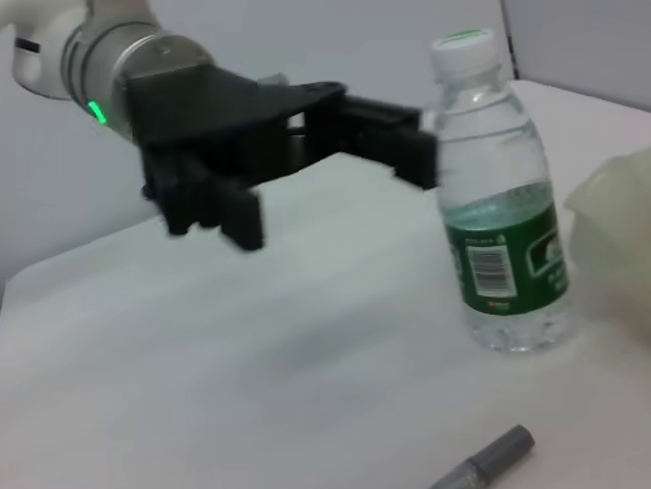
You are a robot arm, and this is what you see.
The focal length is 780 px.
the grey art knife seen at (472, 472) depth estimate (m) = 0.357
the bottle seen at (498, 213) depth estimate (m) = 0.409
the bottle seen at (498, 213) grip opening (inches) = 2.3
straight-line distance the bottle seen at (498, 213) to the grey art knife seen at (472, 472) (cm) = 12.9
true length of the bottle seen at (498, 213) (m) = 0.180
